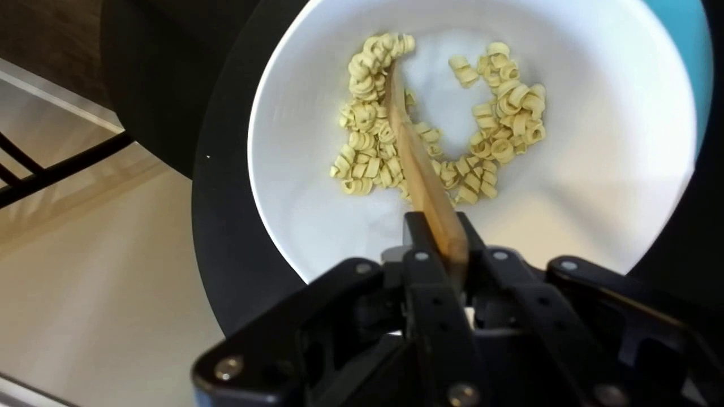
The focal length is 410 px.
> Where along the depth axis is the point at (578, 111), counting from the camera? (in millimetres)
roughly 274mm
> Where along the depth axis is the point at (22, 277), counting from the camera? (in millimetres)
roughly 927mm
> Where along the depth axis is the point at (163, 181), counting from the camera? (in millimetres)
roughly 1250mm
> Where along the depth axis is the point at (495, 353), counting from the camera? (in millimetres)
roughly 90mm
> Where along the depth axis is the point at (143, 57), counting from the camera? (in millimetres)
roughly 762mm
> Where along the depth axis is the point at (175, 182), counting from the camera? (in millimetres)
roughly 1257mm
